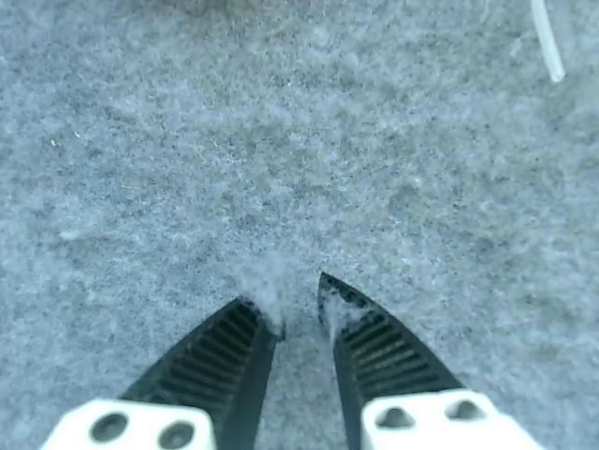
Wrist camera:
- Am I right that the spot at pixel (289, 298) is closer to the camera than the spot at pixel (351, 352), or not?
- nope
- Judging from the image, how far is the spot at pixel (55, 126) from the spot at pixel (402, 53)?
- roughly 11.7 centimetres
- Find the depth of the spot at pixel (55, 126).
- It's roughly 14.3 centimetres from the lens.
